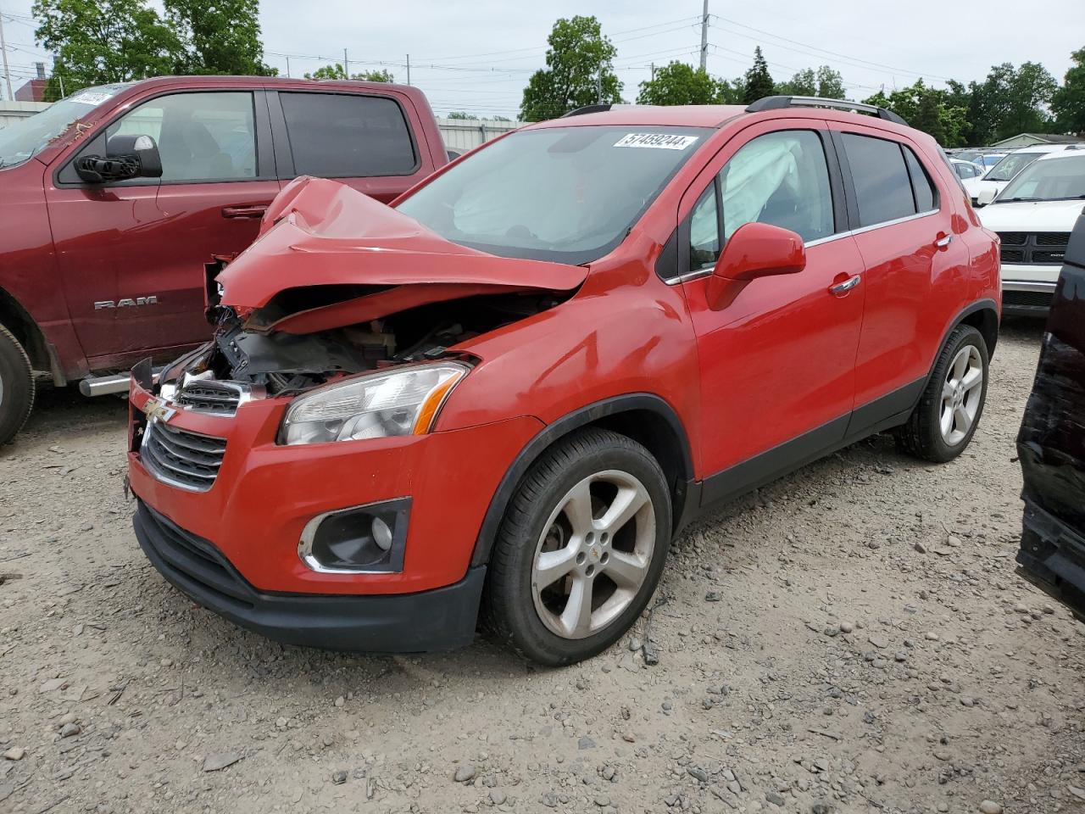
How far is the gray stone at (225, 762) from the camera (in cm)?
222.3
